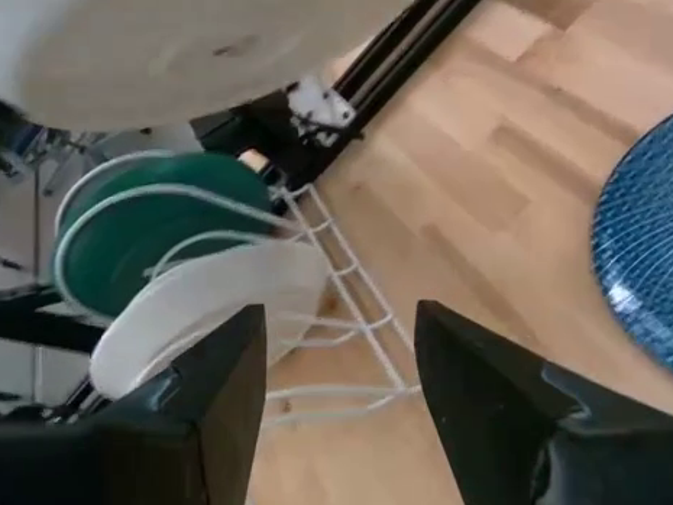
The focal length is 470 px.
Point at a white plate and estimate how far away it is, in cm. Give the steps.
Position in the image: (271, 275)
Edges: (100, 340), (324, 288)
Size in pixels = sqrt((324 - 100)^2 + (340 - 288)^2) = 230 px
True size ≈ 18.8 cm
Depth = focal length * true size / size in pixels = 470 * 18.8 / 230 = 38.4 cm
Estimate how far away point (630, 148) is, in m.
0.33
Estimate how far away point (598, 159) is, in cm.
36.6
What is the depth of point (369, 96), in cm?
53.8
